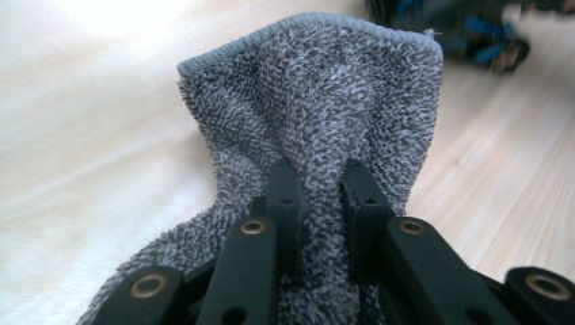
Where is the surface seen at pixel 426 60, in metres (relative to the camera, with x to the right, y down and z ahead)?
(0.048, -0.036, 0.101)

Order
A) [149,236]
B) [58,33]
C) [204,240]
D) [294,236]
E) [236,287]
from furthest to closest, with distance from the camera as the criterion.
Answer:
[58,33]
[149,236]
[204,240]
[294,236]
[236,287]

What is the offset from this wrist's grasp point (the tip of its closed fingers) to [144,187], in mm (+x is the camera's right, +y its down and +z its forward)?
(-74, 4, 19)

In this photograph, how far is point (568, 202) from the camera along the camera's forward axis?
19.0 centimetres

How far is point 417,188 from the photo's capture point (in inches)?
6.55

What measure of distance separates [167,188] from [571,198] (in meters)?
0.25

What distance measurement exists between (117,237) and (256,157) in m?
0.07

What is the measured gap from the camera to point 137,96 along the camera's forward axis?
0.15 m

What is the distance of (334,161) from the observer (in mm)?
89

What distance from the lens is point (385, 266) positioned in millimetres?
73

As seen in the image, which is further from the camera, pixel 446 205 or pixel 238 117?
pixel 446 205

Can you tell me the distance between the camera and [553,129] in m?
0.21

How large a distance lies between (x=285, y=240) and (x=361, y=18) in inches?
7.70

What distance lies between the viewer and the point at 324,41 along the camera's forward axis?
0.311 ft

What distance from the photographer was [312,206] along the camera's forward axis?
86 millimetres

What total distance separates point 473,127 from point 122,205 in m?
0.21

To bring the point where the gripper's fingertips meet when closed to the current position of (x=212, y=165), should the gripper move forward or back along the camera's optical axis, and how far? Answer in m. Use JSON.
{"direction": "forward", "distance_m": 0.030}

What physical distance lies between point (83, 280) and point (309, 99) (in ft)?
0.36

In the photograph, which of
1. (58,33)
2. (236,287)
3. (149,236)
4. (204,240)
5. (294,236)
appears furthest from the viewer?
(58,33)

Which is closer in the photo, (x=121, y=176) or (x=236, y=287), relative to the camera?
(x=236, y=287)

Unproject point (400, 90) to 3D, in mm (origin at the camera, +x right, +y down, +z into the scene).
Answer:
(40, -26, 103)

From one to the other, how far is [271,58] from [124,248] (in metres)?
0.10

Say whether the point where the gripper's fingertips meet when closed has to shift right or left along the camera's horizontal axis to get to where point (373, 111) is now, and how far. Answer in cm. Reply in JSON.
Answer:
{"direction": "right", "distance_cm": 2.0}

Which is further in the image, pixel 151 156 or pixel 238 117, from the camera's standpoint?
pixel 151 156

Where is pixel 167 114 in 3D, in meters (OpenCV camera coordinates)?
(-0.061, -0.025, 0.149)

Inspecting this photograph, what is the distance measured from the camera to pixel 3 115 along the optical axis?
0.13 m

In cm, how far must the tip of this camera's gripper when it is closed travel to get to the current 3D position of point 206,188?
5.4
